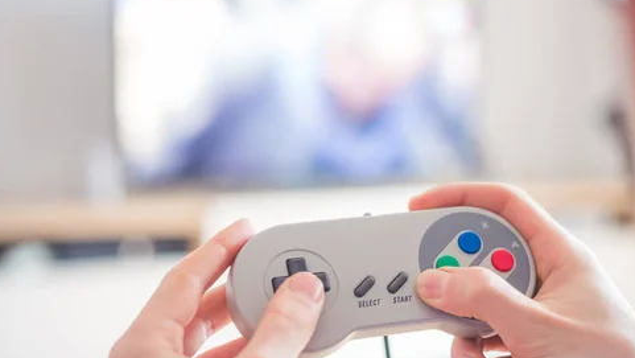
Q: If I'm looking through this camera, how far away is the directional pad? Roughly is fine.
A: Around 532 mm.
Q: Need depth of the game controller at <375, 271> from the camera. Roughly is fine.
A: About 542 mm.
Q: I'd like to know which is nearer the camera: pixel <431, 251> or pixel <168, 311>.
A: The closer one is pixel <168, 311>.
Q: Between the game controller at <375, 271> and pixel <235, 270>, what's the distance? Roughly is fine.
A: Estimated: 67 mm.
Q: what is distance between the directional pad at <299, 268> and pixel <168, 311>
Roughly is fine.
A: About 79 mm apart.
Q: Along the viewing direction, how far away is pixel <235, 270>? Roughly is fine.
A: Around 525 mm.
Q: How much distance lies between pixel <593, 274> and pixel <431, 251>, point to point? Roughly is fine.
A: roughly 77 mm
